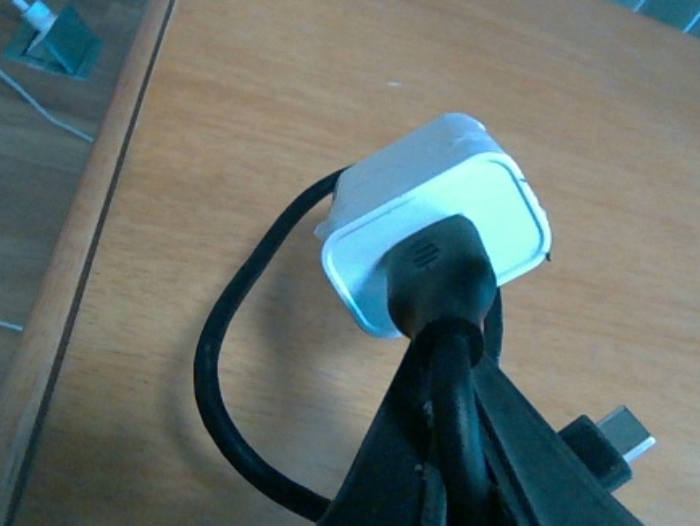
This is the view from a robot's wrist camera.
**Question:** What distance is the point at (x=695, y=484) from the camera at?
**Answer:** 178 millimetres

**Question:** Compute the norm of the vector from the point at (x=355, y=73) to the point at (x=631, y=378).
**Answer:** 150 millimetres

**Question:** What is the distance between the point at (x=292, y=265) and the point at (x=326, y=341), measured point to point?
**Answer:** 24 millimetres

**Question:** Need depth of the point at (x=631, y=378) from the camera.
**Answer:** 196 millimetres

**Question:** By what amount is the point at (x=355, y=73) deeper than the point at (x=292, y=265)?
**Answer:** 80 millimetres

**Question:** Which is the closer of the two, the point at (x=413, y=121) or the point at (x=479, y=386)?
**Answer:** the point at (x=479, y=386)

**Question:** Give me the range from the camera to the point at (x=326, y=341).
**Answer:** 161 millimetres

